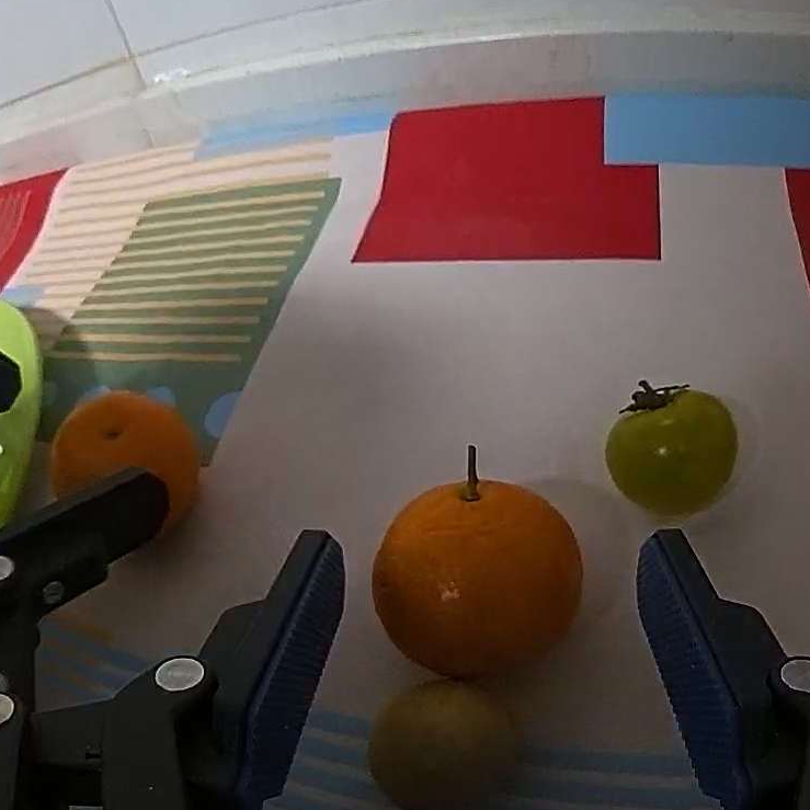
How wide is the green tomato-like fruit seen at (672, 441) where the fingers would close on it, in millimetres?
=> Approximately 27 mm.
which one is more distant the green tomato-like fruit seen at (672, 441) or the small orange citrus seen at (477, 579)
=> The green tomato-like fruit.
